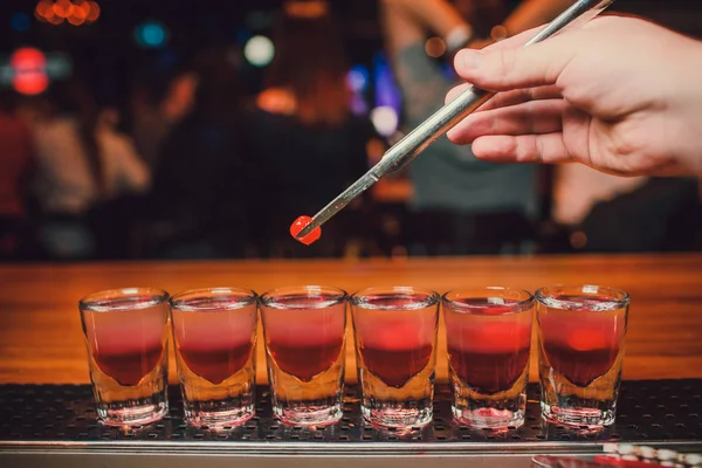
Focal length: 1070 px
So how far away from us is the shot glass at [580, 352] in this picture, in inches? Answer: 21.6 in
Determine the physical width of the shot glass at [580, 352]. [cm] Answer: 4.3 cm
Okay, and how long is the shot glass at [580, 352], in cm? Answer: 7.3 cm
